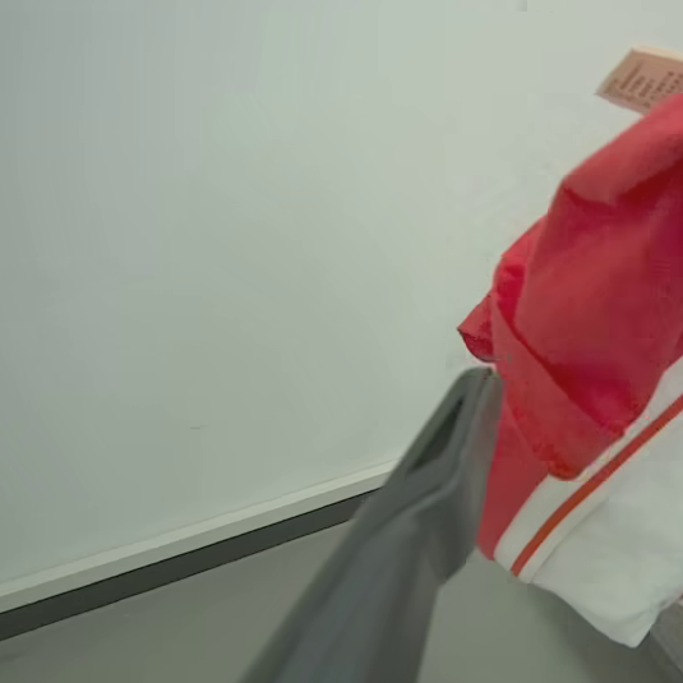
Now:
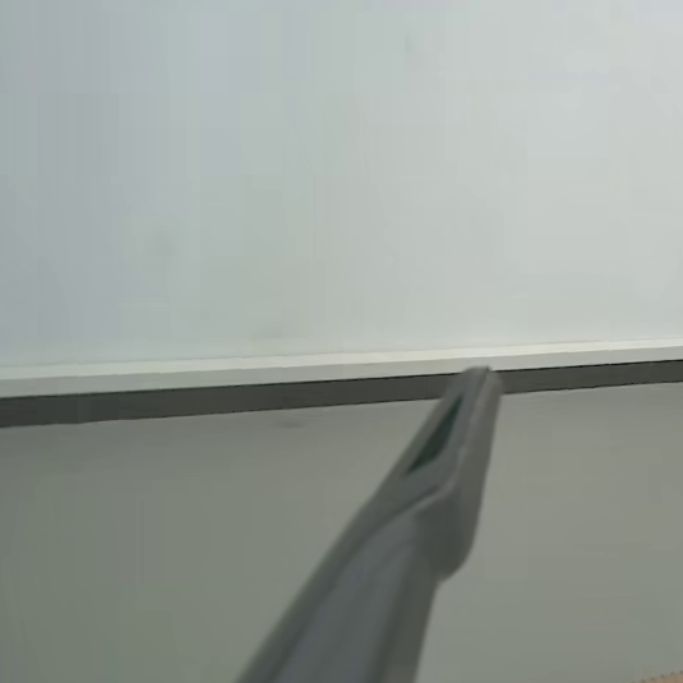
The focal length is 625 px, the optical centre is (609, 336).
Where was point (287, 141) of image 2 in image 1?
out of view
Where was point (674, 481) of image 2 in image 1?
[447, 595]
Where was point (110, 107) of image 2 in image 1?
out of view
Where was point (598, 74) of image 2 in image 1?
[273, 257]
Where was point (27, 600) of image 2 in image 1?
out of view
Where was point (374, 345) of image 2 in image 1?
[102, 547]
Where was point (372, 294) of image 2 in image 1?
[85, 500]
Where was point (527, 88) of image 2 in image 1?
[203, 283]
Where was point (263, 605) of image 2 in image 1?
out of view
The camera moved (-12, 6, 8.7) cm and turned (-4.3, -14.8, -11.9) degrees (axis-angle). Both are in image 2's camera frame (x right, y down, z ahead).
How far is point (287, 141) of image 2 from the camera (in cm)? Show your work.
Same point in image 1: out of view, so can't triangulate
Estimated depth ≈ 49.4 cm
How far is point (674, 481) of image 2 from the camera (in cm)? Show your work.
Same point in image 1: (447, 595)
Lens distortion: small
With the camera's turn undone = (447, 595) rotated by (4.3, 14.8, 11.9) degrees = (571, 513)
Shift in x = 571 - 674 = -103 px
Pixels from centre = 571 - 609 = -38 px
Depth = (focal length · move right - pixels from centre · move ahead) / shift = (625 · (-12) - (-38) · 8.7) / (-103) = (-7500 - (-330.6)) / (-103) = -7169.4 / (-103) = 69.6 cm
